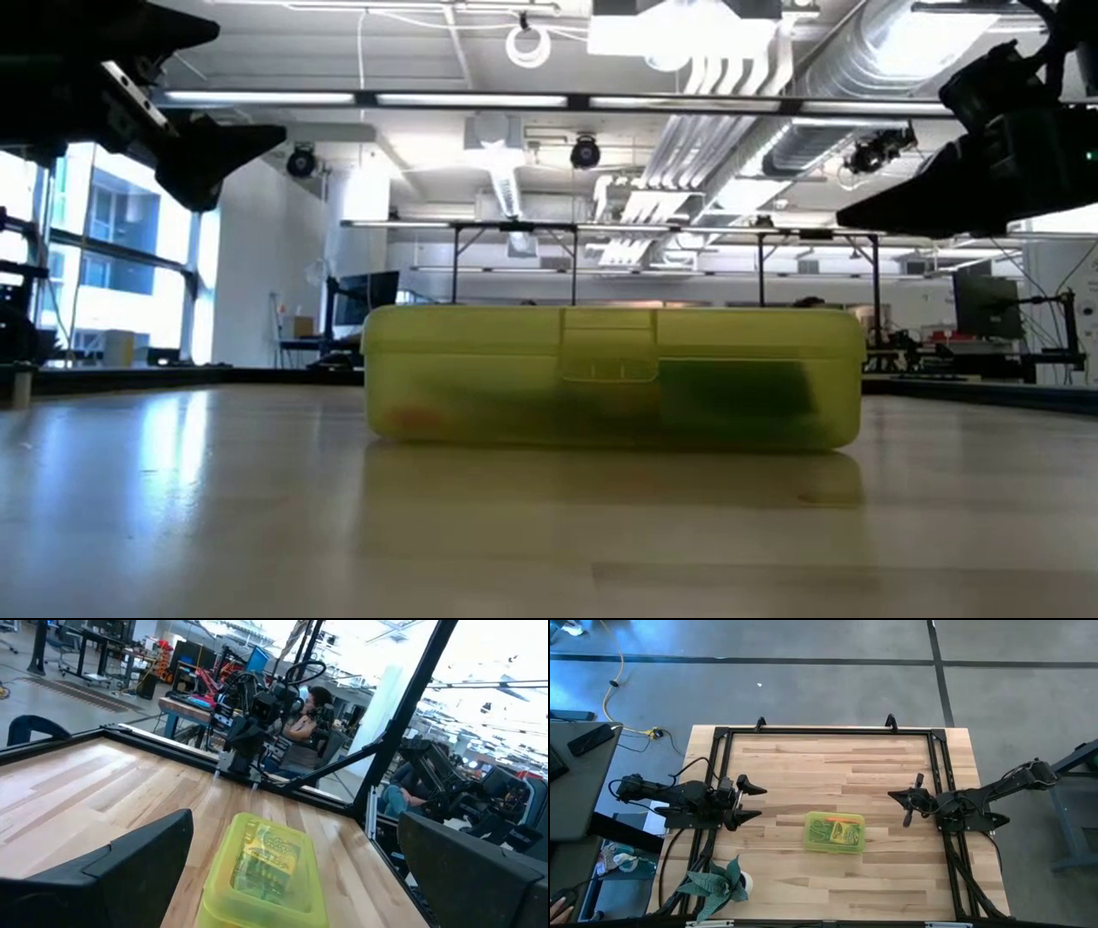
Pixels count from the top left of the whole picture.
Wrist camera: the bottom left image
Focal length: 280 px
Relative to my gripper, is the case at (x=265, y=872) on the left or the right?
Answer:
left
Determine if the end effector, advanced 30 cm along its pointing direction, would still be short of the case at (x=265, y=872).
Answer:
no
